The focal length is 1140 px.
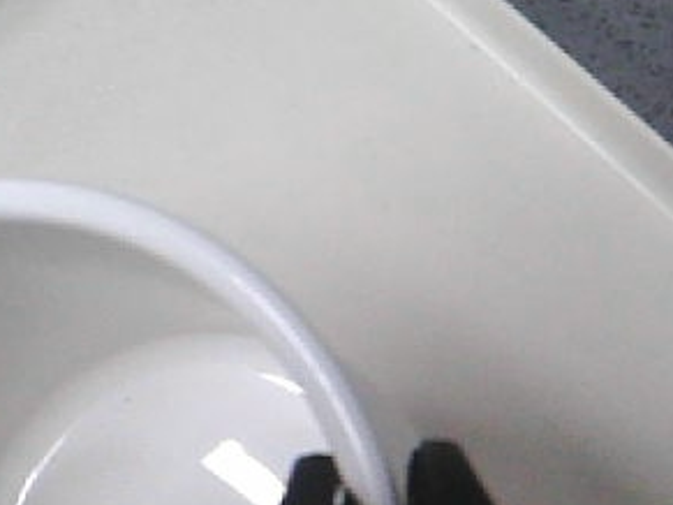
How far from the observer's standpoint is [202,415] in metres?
0.18

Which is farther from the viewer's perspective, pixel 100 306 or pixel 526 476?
pixel 526 476

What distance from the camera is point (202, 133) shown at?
298 mm

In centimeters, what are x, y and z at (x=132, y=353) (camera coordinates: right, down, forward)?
(-3.1, 1.5, 17.6)

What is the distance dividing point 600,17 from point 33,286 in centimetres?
21.0

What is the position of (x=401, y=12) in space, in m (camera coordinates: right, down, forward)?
(0.018, -0.065, 0.308)

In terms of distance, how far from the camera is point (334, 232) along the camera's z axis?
11.45 inches

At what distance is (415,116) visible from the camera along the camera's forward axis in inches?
11.81

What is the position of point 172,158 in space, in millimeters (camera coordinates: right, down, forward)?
(-43, -24, 296)

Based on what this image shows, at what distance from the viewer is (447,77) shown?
30.3 cm

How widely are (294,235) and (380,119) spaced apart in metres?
0.04

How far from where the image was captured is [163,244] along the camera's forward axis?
0.12 metres

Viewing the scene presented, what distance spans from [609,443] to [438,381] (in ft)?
0.14

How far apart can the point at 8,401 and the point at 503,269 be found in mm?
150

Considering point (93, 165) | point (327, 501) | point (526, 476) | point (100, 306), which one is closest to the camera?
point (327, 501)

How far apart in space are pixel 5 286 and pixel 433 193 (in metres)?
0.16

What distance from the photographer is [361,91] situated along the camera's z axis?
302 mm

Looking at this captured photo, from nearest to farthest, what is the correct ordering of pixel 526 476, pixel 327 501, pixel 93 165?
pixel 327 501
pixel 526 476
pixel 93 165

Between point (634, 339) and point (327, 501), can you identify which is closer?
point (327, 501)

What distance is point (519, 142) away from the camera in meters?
0.30

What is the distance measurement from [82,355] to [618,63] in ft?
0.62

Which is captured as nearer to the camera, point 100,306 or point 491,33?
point 100,306

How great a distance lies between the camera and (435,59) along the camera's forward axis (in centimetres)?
30.5
